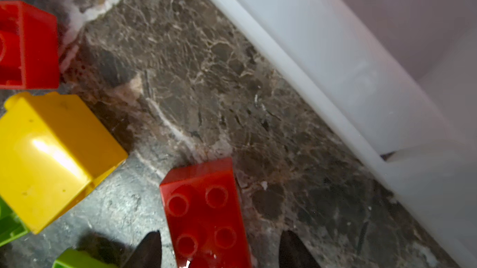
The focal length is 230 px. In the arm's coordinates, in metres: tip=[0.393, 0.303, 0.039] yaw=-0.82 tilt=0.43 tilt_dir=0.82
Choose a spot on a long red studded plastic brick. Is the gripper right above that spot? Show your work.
Long red studded plastic brick: at (209, 241)
Where the gripper would land: (219, 240)
Gap right in the image: about -0.006 m
Gap up in the image: about -0.002 m
Image right, in the arm's axes = (cos(yaw), sin(yaw)) = (cos(-0.82), sin(-0.82)) = (0.682, -0.731)
Image up, in the arm's axes = (-sin(yaw), cos(yaw)) = (0.731, 0.682)
Move = gap right * image right + gap up * image up = -0.006 * (0.682, -0.731) + (-0.002) * (0.731, 0.682) = (-0.006, 0.003) m
Goal = tip + move = (0.393, 0.303) + (-0.006, 0.003) = (0.387, 0.306) m
Length of the move = sqrt((-0.006)^2 + 0.003^2) = 0.007 m
Lined up (within 0.02 m)? 0.007 < 0.02, so yes
